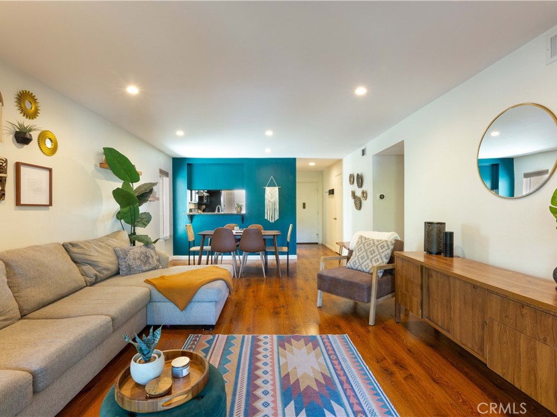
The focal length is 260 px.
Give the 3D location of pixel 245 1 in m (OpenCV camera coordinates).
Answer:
(-0.20, -1.23, 1.56)

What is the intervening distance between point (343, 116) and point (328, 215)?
5172 mm

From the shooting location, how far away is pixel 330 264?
5.91 metres

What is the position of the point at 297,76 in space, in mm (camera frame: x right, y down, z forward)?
(171, -1230, 2464)

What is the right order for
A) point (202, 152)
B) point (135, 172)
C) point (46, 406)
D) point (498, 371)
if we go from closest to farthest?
point (46, 406), point (498, 371), point (135, 172), point (202, 152)

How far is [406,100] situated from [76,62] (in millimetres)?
3324

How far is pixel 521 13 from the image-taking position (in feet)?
5.72

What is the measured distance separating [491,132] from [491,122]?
0.29 feet

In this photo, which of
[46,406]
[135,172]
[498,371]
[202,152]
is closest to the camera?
[46,406]

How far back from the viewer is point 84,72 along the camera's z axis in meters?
2.33

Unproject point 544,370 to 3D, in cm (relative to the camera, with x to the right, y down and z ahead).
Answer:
(139, 85, 144)

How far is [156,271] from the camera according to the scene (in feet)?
10.3

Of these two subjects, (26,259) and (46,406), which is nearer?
(46,406)

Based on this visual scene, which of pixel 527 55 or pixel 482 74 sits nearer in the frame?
pixel 527 55

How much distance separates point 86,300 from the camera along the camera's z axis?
2155 millimetres

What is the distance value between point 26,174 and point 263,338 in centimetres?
270

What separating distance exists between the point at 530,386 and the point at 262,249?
3.66 m

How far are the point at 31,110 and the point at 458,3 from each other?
3.55 m

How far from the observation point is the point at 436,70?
2425 mm

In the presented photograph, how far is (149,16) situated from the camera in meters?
1.65

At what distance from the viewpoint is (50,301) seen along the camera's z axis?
209cm

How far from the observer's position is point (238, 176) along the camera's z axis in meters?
6.56

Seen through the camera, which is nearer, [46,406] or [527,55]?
[46,406]
